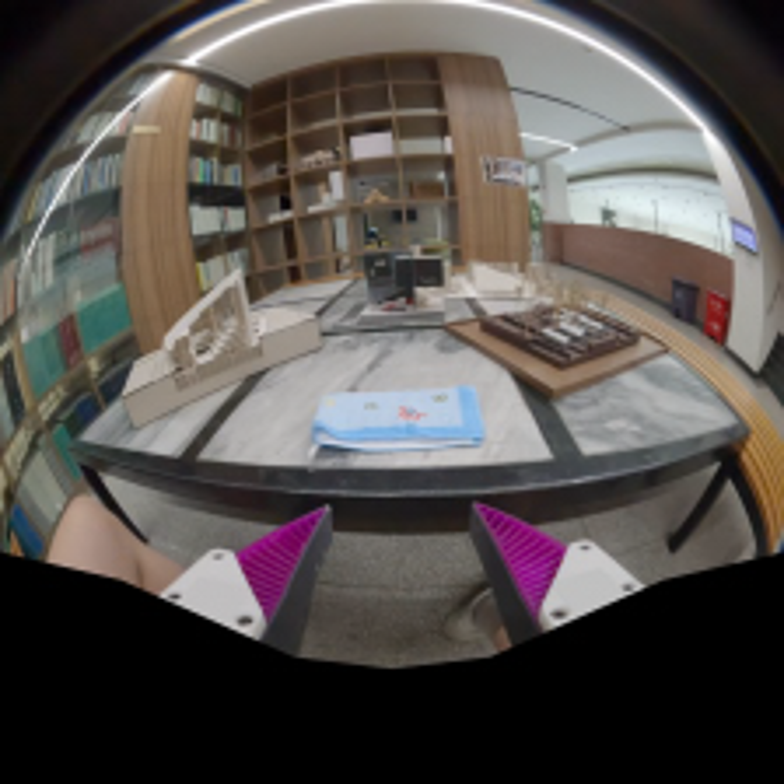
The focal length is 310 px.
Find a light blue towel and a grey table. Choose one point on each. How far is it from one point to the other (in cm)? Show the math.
Light blue towel: pixel (400, 421), depth ≈ 44.7 cm
Grey table: pixel (211, 439), depth ≈ 46.7 cm
Gap across the image ≈ 33.2 cm
Depth gap = 46.7 - 44.7 = 2.0 cm
Total distance = √(gap across the image² + depth gap²) = √(33.2² + 2.0²) = 33.3 cm
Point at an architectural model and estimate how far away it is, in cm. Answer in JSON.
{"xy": [201, 341], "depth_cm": 68.6}
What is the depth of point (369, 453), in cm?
41.6
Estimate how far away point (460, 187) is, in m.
2.399
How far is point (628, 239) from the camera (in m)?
3.866
